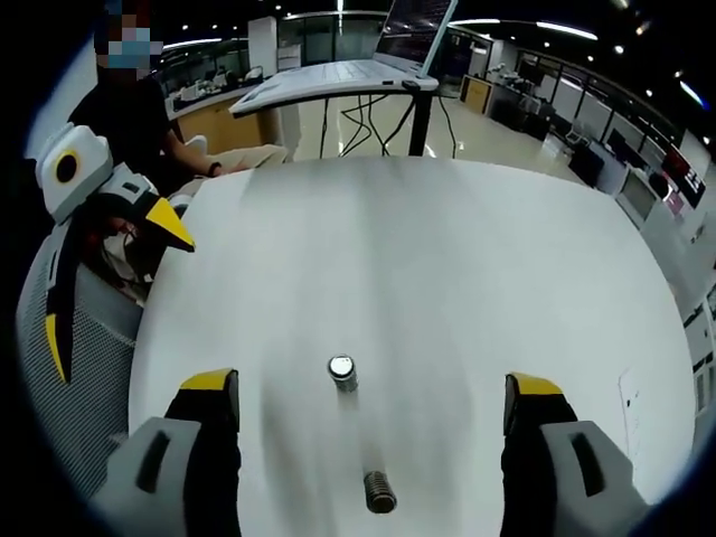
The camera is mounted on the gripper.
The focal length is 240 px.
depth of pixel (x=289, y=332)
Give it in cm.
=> 18.8
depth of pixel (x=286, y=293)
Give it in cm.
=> 21.1
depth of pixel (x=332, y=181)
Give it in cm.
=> 32.1
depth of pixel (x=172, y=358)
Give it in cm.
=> 16.0
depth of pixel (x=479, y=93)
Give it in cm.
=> 321.3
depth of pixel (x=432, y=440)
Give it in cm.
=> 14.1
